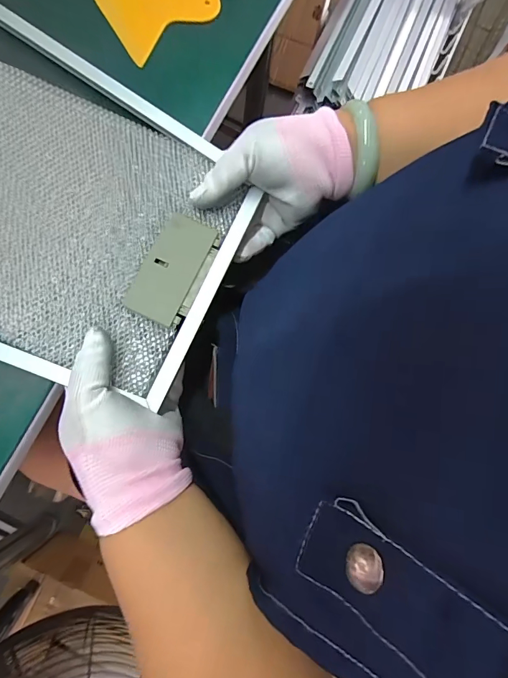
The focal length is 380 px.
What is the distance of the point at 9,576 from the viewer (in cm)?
75.5

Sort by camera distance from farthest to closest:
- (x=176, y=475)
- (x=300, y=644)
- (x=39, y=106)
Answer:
(x=39, y=106), (x=176, y=475), (x=300, y=644)

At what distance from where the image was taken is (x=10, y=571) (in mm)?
760

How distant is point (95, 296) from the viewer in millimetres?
290

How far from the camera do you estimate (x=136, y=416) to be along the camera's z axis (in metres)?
0.251

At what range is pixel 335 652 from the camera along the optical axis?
0.141 meters

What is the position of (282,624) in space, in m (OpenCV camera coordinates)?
(0.013, 0.124, 0.166)

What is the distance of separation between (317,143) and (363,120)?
1.56 inches

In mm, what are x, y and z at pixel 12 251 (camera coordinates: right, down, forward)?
(-187, -68, 297)

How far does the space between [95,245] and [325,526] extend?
0.853 ft

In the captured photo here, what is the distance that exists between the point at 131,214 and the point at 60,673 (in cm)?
65.8

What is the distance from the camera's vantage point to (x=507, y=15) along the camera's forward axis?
0.788 meters

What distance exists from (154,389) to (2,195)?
19.8 centimetres

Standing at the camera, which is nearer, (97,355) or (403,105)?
(97,355)

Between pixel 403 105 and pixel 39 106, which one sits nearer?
pixel 403 105

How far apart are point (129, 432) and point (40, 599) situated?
0.763 m

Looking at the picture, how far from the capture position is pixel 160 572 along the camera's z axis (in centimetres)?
22.5

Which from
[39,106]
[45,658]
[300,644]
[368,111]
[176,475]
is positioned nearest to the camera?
[300,644]

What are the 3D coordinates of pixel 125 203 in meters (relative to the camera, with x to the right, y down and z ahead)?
(-0.103, -0.109, 0.308)

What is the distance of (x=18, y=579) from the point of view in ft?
2.474

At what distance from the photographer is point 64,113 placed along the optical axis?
0.318m

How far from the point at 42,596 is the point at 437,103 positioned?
994mm

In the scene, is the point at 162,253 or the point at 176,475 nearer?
the point at 176,475
